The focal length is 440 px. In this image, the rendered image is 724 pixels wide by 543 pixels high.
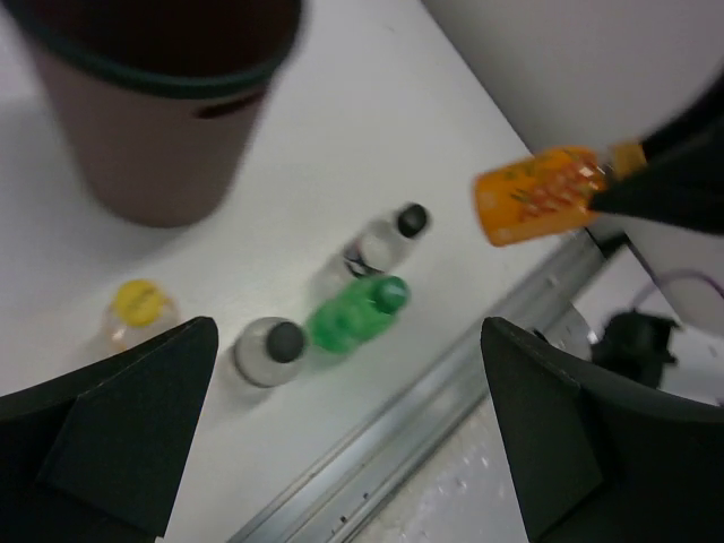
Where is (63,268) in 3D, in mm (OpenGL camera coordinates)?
(-283, 8, -411)

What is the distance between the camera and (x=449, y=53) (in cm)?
75.0

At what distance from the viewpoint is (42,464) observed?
71mm

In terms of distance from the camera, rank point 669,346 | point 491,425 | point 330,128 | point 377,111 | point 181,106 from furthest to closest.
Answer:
1. point 377,111
2. point 330,128
3. point 491,425
4. point 669,346
5. point 181,106

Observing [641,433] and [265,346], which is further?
[265,346]

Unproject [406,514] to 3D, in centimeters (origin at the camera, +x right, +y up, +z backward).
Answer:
(4.4, -25.0, -46.3)

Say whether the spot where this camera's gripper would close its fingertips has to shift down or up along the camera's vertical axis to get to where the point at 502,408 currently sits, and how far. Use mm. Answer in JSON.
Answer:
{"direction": "down", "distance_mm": 22}

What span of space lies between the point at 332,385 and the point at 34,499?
1.375ft

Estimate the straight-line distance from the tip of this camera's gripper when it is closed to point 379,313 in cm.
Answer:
22.8

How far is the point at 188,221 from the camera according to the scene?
0.46 meters

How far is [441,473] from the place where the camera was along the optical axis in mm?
493

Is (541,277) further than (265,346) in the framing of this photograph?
Yes

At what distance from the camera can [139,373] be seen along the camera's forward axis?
0.330 feet

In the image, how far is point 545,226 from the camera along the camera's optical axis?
32.4 cm

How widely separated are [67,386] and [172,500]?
50 millimetres

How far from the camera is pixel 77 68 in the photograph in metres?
0.24

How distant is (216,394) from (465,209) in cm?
42.0

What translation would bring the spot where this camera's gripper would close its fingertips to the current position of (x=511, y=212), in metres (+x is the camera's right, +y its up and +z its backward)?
(0.115, 0.065, -0.177)

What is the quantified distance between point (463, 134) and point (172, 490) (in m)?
0.68

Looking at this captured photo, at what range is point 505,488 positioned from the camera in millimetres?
515

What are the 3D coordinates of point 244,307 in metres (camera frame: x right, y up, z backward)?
(-0.128, -0.031, -0.469)

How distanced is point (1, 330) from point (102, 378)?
1.266 ft

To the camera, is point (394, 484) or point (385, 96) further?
point (385, 96)

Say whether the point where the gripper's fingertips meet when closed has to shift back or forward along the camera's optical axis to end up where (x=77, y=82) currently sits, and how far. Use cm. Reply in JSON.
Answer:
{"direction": "forward", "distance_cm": 10.4}

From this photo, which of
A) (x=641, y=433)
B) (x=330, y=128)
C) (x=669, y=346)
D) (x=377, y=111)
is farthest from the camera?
(x=377, y=111)

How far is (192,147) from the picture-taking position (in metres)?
0.32

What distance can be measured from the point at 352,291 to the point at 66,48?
266 mm
